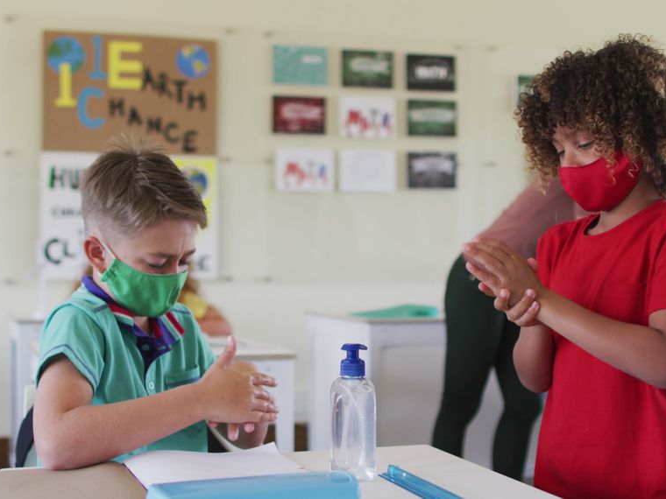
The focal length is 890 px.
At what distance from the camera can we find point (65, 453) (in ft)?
3.21

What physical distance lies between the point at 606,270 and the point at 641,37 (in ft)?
1.18

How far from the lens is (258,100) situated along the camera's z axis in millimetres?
4272

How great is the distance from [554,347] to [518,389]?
1.30 meters

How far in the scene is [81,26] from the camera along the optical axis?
13.3 ft

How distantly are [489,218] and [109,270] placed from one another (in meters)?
3.54

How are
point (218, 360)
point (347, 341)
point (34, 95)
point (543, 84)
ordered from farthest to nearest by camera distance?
point (34, 95) > point (347, 341) > point (543, 84) > point (218, 360)

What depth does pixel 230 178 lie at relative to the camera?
4.23 m

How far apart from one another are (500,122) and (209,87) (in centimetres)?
149

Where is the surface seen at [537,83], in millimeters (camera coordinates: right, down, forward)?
(298, -242, 1285)

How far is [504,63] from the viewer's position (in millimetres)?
4559

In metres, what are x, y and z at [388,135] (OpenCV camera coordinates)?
(0.28, -0.57, 4.40)

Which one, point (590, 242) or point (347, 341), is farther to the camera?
point (347, 341)

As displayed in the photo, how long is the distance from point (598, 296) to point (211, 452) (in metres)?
0.55

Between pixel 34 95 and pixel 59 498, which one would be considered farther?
pixel 34 95

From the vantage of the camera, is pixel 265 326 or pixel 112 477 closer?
pixel 112 477

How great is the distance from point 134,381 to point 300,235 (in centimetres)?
316

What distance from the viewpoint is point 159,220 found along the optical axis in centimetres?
120

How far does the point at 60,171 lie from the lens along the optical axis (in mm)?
4034

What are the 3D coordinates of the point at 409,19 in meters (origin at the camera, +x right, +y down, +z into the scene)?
(0.39, -1.16, 4.48)

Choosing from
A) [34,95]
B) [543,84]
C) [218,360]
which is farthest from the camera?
[34,95]

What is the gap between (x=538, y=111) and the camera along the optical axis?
4.28 feet

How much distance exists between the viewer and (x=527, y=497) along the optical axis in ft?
3.02
